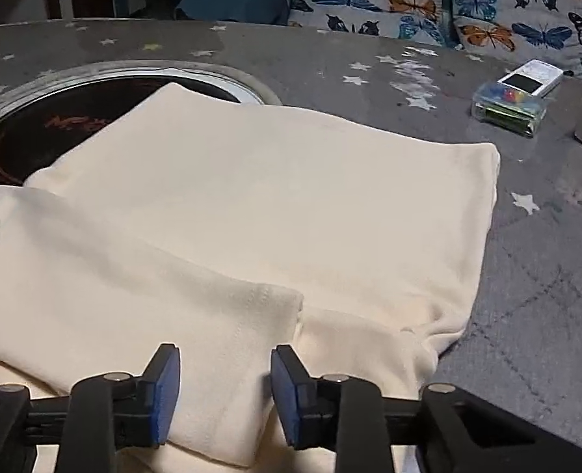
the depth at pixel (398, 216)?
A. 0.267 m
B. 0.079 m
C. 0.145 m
A. 0.267 m
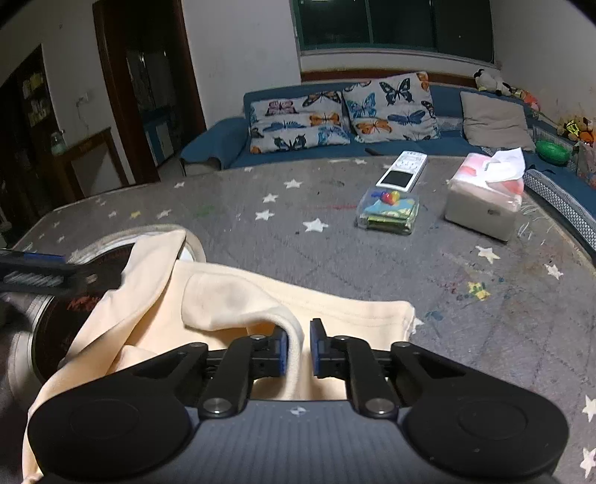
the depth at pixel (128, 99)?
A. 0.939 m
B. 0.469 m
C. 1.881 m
C. 1.881 m
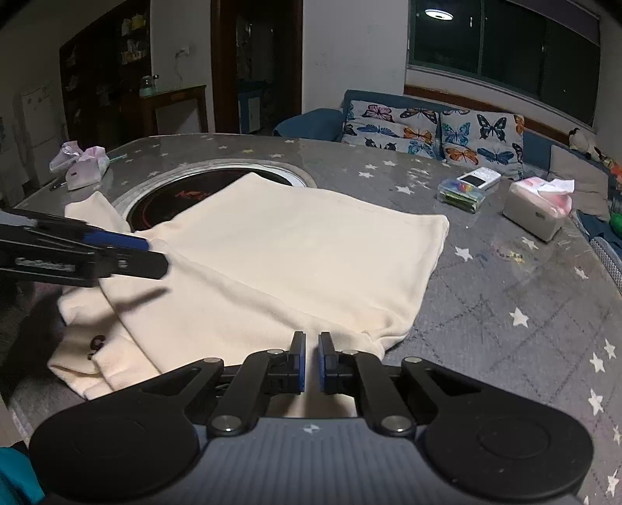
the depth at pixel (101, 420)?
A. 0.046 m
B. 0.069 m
A. 0.046 m
